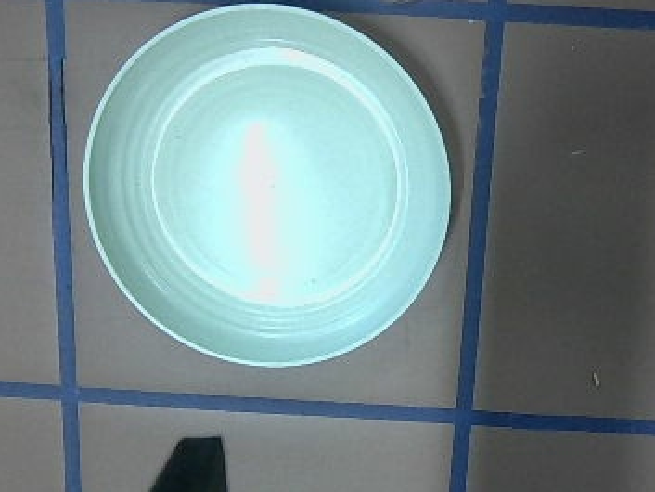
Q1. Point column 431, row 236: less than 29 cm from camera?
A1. No.

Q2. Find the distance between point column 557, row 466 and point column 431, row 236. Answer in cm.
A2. My estimate is 16.1 cm.

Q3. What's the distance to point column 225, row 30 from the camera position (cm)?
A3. It's roughly 47.7 cm from the lens.

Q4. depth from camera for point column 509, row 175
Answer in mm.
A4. Estimated at 479 mm.

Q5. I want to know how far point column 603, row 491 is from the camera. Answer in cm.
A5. 50.5 cm from the camera.

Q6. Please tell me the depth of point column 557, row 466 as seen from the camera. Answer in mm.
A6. About 506 mm from the camera.

